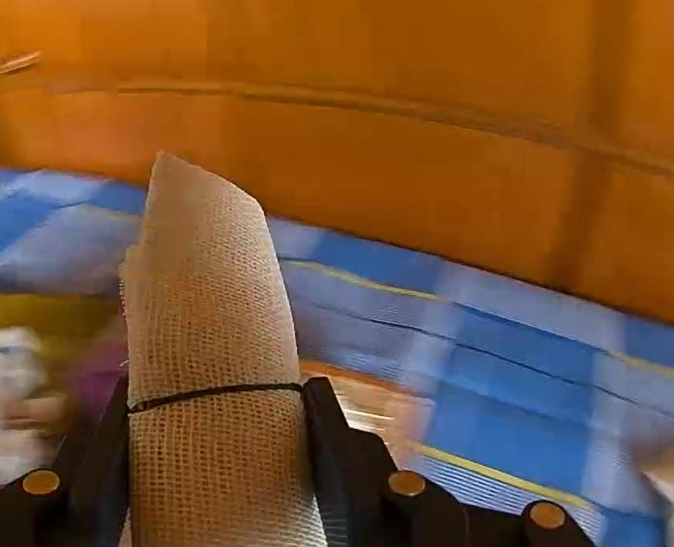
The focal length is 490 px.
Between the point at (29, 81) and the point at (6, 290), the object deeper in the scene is the point at (29, 81).
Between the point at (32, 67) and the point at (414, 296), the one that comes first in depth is the point at (414, 296).
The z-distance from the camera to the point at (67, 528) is 62 mm.
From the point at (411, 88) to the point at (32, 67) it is 570 mm.
